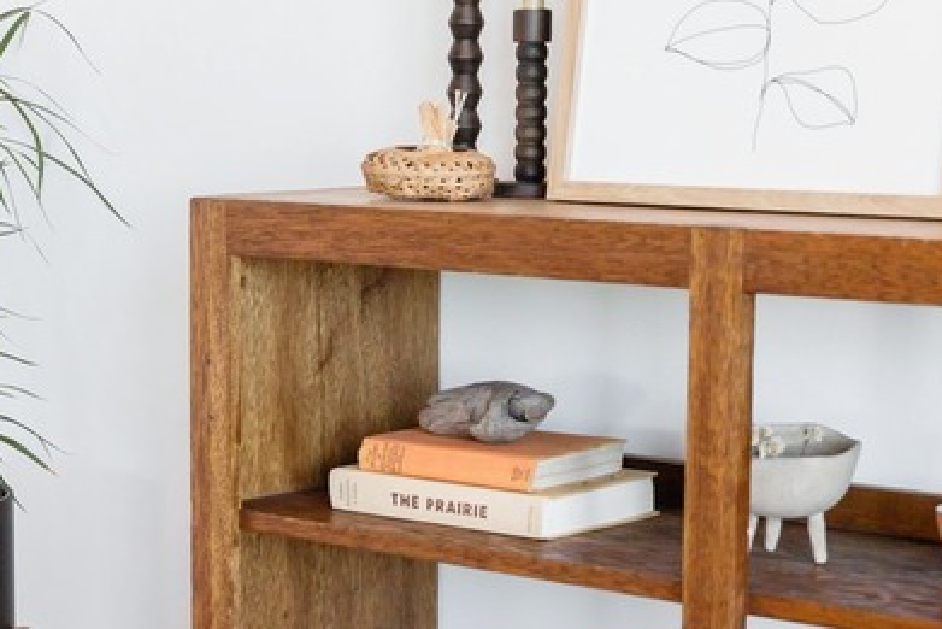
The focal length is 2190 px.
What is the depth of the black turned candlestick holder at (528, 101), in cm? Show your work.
Edge pixels: (533, 8), (528, 196)
Physical span ≈ 18.8 cm
Span in the image = √((533 - 528)² + (196 - 8)²) = 188 px
Distance = focal length × physical span / span in the image = 2190 × 18.8 / 188 = 219.0 cm
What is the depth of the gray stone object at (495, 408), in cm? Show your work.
Edge pixels: (424, 405), (548, 416)
Physical span ≈ 12.4 cm
Span in the image = √((548 - 424)² + (416 - 405)²) = 124 px
Distance = focal length × physical span / span in the image = 2190 × 12.4 / 124 = 219.0 cm
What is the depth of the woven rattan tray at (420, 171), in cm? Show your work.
Edge pixels: (361, 169), (497, 180)
Physical span ≈ 13.2 cm
Span in the image = √((497 - 361)² + (180 - 169)²) = 136 px
Distance = focal length × physical span / span in the image = 2190 × 13.2 / 136 = 212.6 cm
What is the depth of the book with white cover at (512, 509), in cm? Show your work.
Edge pixels: (329, 500), (654, 505)
Physical span ≈ 31.2 cm
Span in the image = √((654 - 329)² + (505 - 500)²) = 325 px
Distance = focal length × physical span / span in the image = 2190 × 31.2 / 325 = 210.2 cm
